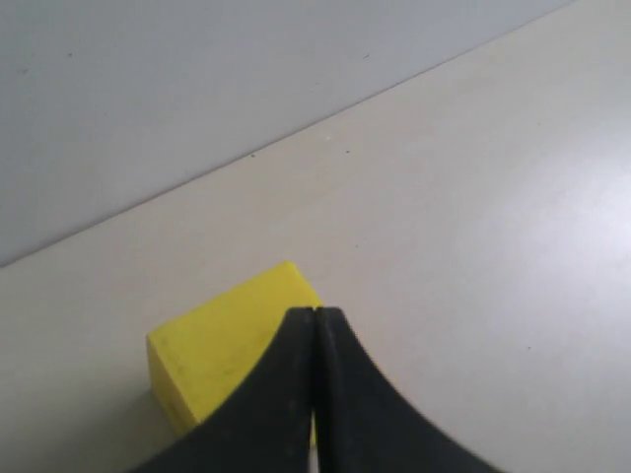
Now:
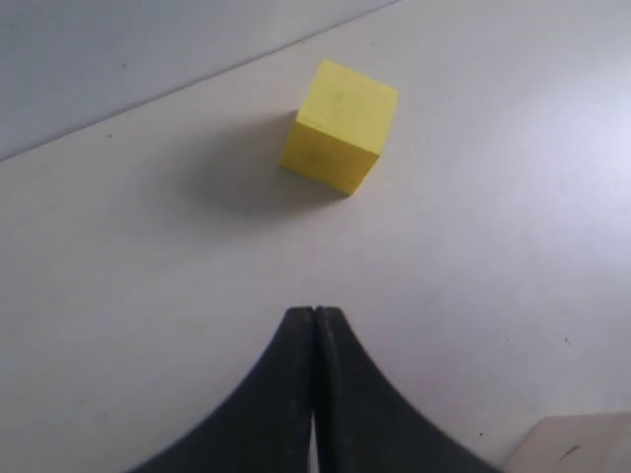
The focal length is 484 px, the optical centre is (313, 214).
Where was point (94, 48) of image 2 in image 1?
out of view
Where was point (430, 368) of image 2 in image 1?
out of view
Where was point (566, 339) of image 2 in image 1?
out of view
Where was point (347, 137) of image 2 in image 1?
hidden
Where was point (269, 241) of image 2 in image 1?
out of view
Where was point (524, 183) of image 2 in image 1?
[588, 338]
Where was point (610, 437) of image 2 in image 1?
out of view
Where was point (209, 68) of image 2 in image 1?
[106, 208]
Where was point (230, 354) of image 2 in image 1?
out of view
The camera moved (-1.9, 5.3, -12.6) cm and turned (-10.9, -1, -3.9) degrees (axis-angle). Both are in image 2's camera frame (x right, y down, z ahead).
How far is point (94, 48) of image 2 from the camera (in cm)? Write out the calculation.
Match in image 1: out of view, so can't triangulate
Depth by eye ~ 27.4 cm
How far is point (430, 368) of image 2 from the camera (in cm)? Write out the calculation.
Match in image 1: out of view, so can't triangulate
Depth by eye ~ 32.4 cm
